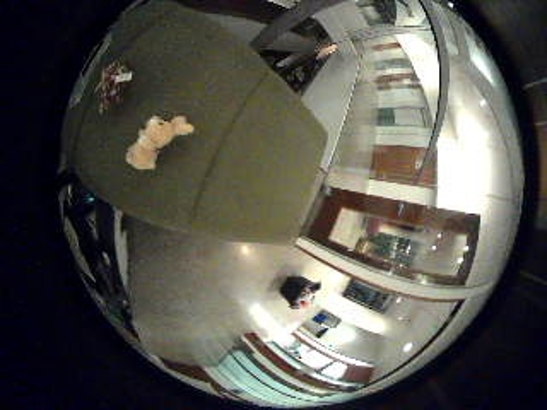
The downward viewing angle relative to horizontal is 48 deg.
